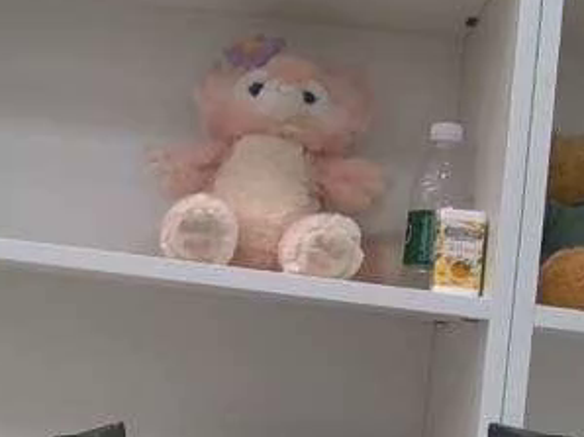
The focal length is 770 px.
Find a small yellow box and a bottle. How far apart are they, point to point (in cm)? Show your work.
Small yellow box: at (461, 236), depth ≈ 69.7 cm
Bottle: at (443, 183), depth ≈ 77.3 cm
Difference in the image plane ≈ 5.6 cm
Depth difference = 77.3 - 69.7 = 7.6 cm
Straight-line distance = √(difference in the image plane² + depth difference²) = √(5.6² + 7.6²) = 9.4 cm
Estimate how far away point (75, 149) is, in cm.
91.9
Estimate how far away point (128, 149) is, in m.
0.919
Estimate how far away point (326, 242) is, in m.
0.687
